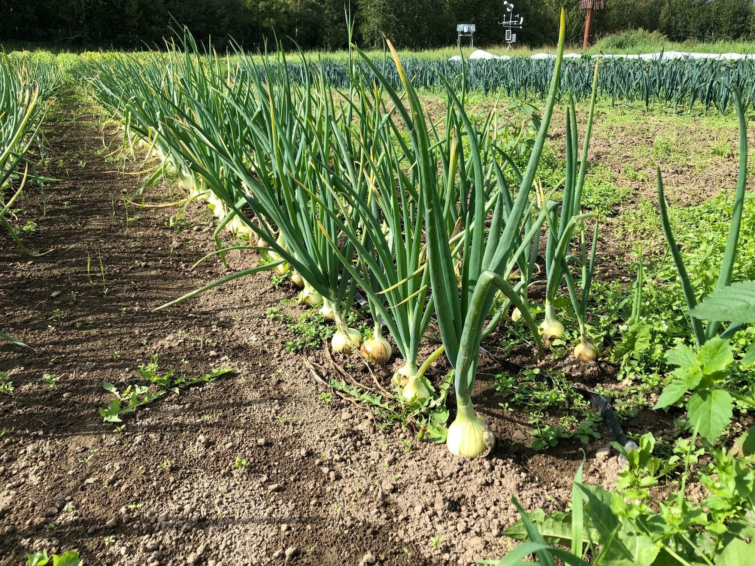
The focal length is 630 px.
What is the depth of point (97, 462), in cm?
123.4
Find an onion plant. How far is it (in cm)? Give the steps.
Location: (472, 250)
Endpoints: (448, 87), (475, 455)
Size in the image = √((475 − 448)² + (455 − 87)²) = 369 px
True size ≈ 65.5 cm
Depth = focal length × true size ÷ size in the image = 630 × 65.5 ÷ 369 = 111.8 cm
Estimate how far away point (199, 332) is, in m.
1.666
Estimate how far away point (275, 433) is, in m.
1.320
